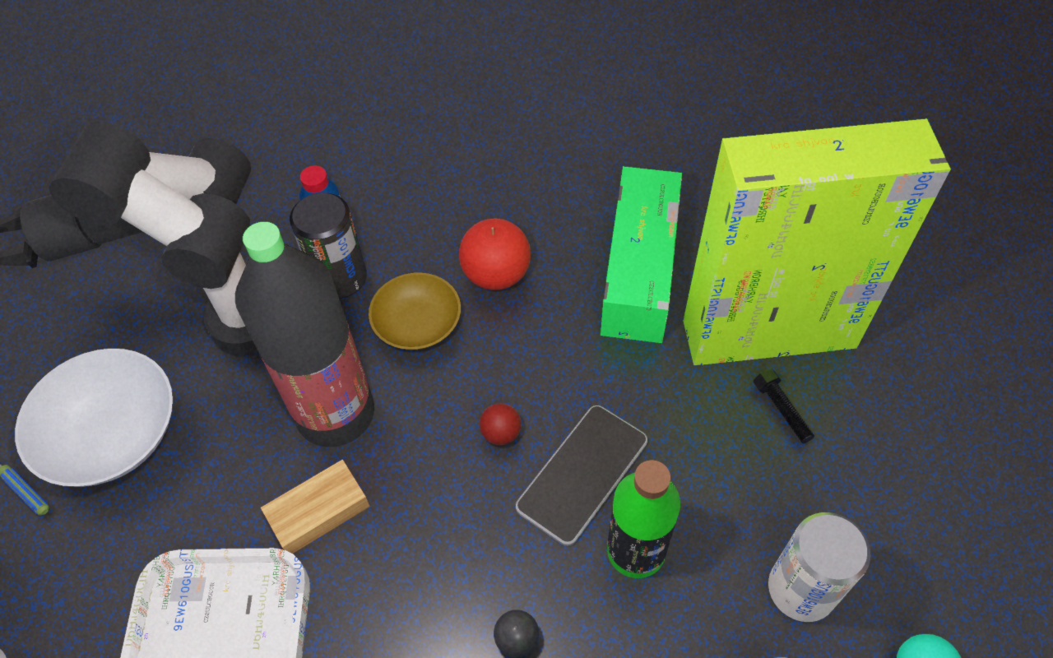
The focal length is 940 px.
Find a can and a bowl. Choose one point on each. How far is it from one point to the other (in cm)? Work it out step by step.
Can: pixel (818, 567), depth ~ 80.7 cm
Bowl: pixel (415, 311), depth ~ 110.2 cm
Offset across the image ~ 44.4 cm
Depth offset = 110.2 - 80.7 = 29.5 cm
Straight-line distance = sqrt(offset across the image**2 + depth offset**2) = sqrt(44.4**2 + 29.5**2) = 53.3 cm
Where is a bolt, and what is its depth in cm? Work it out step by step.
Location: (782, 404)
Edge pixels: (761, 372), (809, 440)
Size in pixels = sqrt((809 - 761)**2 + (440 - 372)**2) = 83 px
True size ~ 8.8 cm
Depth = focal length * true size / size in pixels = 940 * 8.8 / 83 = 99.7 cm
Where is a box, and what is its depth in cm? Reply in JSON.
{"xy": [807, 237], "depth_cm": 87.4}
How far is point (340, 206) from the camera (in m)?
1.036
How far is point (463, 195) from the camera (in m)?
1.201
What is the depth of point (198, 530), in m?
0.966
